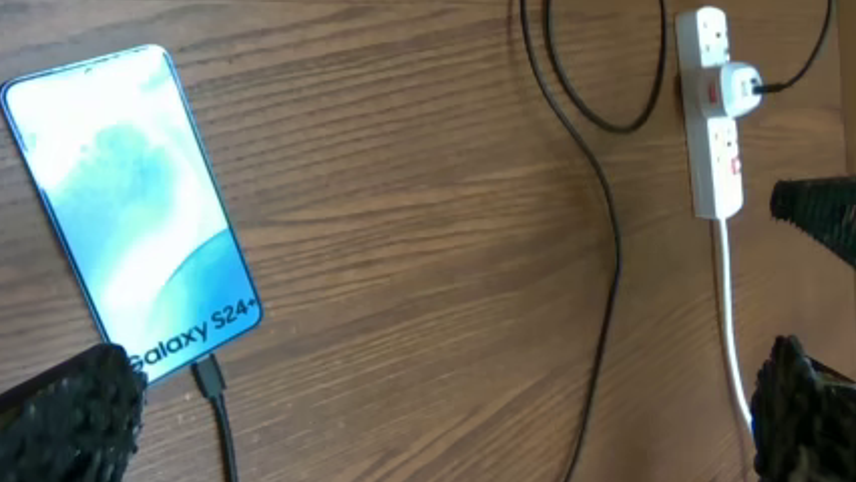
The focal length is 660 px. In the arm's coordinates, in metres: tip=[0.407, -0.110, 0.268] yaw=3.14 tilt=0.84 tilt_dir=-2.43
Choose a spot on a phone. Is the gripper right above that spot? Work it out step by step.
Phone: pixel (99, 115)
Spot straight below the gripper: (80, 241)
Offset right in the image ≈ 0.006 m
Offset up in the image ≈ 0.059 m
Image right, in the arm's axes = (cos(yaw), sin(yaw)) = (cos(3.14), sin(3.14)) = (-1.000, 0.002)
Image up, in the arm's axes = (-sin(yaw), cos(yaw)) = (-0.002, -1.000)
Move = offset right × image right + offset up × image up = 0.006 × (-1.000, 0.002) + 0.059 × (-0.002, -1.000) = (-0.006, -0.059) m
New position = tip + move = (0.407, -0.110) + (-0.006, -0.059) = (0.401, -0.169) m
Distance to move = √((-0.006)² + (-0.059)²) = 0.059 m
Lined up (within 0.02 m)? 0.059 ≥ 0.02, so no
